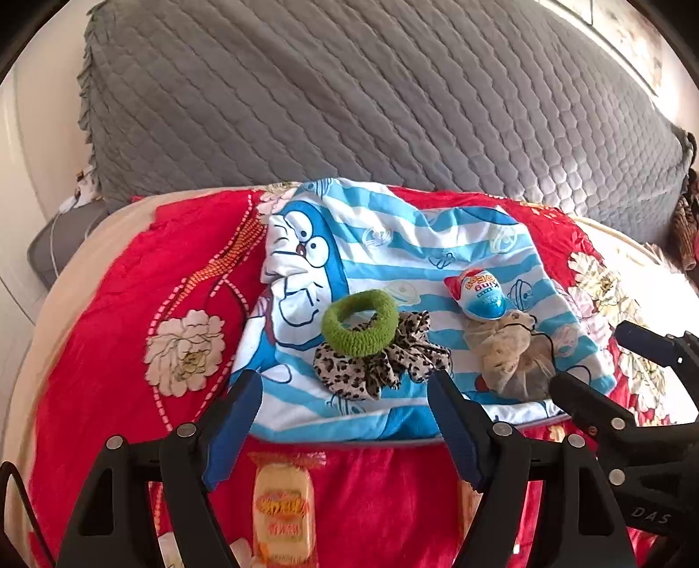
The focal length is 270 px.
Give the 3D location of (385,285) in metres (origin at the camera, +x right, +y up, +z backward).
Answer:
(0.039, -0.002, -0.301)

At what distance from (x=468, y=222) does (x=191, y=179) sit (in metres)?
0.523

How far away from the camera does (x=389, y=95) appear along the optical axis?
41.6cm

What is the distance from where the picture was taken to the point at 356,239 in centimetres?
29.9

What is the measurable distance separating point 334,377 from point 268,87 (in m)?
0.491

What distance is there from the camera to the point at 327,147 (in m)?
0.476

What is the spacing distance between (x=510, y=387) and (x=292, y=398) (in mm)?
176

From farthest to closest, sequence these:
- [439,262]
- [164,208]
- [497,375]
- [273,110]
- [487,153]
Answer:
[487,153], [273,110], [164,208], [439,262], [497,375]

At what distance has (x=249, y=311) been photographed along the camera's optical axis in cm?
25.7

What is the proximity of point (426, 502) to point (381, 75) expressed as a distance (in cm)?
59.5

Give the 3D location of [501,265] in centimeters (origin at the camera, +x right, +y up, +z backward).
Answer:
(18.4, 2.5, -29.7)

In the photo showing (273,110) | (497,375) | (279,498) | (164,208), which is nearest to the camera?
(279,498)

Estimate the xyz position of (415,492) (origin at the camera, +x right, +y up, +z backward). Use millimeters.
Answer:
(50, -154, -156)

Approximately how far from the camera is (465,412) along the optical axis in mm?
81

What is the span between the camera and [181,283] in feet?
0.881

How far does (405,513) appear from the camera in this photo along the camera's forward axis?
0.144m

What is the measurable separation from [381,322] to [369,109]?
1.367 ft

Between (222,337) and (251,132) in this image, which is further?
(251,132)

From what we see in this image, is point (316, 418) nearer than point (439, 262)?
Yes

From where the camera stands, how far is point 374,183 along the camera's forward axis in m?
0.289

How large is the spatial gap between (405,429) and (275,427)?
87mm

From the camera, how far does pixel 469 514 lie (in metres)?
0.127

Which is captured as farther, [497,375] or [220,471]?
[497,375]
